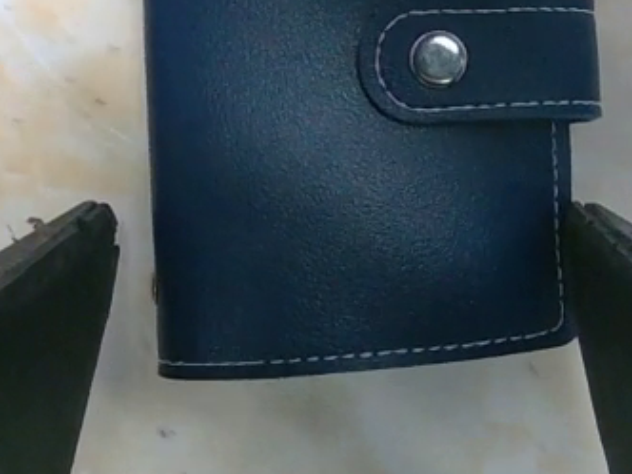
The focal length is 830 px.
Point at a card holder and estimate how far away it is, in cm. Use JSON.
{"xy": [372, 42], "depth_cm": 13.8}
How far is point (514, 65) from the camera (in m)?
0.138
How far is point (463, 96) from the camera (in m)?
0.137
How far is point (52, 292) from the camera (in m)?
0.116
